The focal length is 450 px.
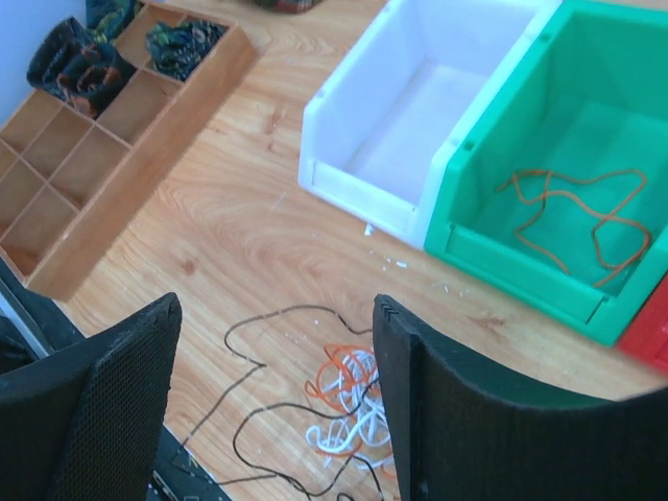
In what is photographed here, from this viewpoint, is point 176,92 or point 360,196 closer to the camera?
point 360,196

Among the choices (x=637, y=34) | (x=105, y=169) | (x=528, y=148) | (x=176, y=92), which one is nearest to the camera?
(x=637, y=34)

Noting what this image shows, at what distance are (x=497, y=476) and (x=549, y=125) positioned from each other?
1.127 feet

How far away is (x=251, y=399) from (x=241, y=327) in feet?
0.195

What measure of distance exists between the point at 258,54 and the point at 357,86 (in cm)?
20.5

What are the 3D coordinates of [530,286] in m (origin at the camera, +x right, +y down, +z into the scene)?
(0.116, 0.021, 0.276)

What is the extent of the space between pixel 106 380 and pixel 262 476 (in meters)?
0.266

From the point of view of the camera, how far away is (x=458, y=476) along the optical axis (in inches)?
2.94

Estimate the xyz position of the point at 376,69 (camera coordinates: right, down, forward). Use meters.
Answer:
(0.033, -0.146, 0.365)

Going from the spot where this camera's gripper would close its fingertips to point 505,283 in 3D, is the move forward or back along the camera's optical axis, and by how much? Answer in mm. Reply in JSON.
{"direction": "forward", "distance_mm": 136}

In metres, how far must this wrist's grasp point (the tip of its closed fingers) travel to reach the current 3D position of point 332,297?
0.208

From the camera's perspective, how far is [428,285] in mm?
335

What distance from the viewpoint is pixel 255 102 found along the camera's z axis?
0.476 m

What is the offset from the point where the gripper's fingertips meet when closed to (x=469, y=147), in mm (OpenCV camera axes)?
(101, -82, 135)

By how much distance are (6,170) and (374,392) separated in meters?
0.559

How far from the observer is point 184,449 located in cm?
34.9

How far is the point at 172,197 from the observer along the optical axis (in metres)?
0.459

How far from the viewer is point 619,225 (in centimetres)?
30.6

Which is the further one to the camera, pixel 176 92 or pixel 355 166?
pixel 176 92

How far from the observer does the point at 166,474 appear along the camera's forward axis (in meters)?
0.347

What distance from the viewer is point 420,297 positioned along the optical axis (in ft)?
1.092

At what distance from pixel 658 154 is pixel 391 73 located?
201mm

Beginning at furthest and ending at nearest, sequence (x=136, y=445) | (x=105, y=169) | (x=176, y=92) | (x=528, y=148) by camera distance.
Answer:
(x=105, y=169) > (x=176, y=92) > (x=528, y=148) > (x=136, y=445)

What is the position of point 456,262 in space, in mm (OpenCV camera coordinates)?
(79, 8, 301)

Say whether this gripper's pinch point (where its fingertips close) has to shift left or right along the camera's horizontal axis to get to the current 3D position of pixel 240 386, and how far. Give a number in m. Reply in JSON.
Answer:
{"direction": "left", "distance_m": 0.055}

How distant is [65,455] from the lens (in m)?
0.070

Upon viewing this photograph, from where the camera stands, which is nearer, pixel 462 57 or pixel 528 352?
pixel 528 352
